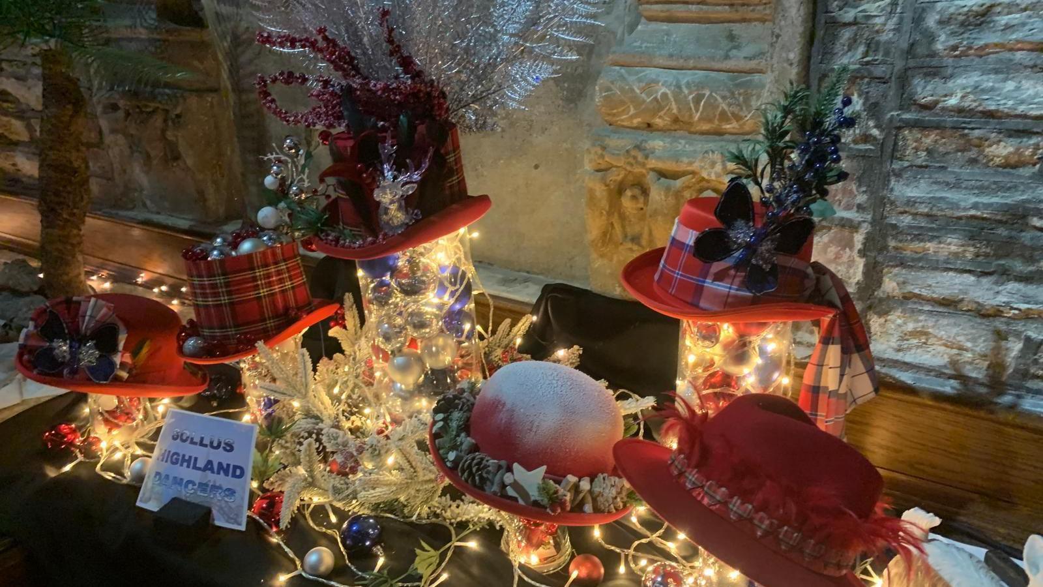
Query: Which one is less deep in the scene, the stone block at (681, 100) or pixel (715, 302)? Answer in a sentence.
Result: Weighing the stone block at (681, 100) against pixel (715, 302) for camera distance, the nearer is pixel (715, 302).
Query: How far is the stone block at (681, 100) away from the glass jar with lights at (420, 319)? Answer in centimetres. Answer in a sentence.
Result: The glass jar with lights at (420, 319) lies at a distance from the stone block at (681, 100) of about 65.1 centimetres.
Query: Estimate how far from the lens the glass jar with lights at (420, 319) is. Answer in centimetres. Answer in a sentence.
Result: In this image, the depth of the glass jar with lights at (420, 319) is roughly 146.2 centimetres.
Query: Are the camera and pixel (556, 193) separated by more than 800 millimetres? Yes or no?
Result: Yes.
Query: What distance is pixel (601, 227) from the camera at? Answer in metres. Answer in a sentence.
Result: The distance from the camera to pixel (601, 227) is 1.857 metres.
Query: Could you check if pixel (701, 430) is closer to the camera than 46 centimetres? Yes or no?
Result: No.
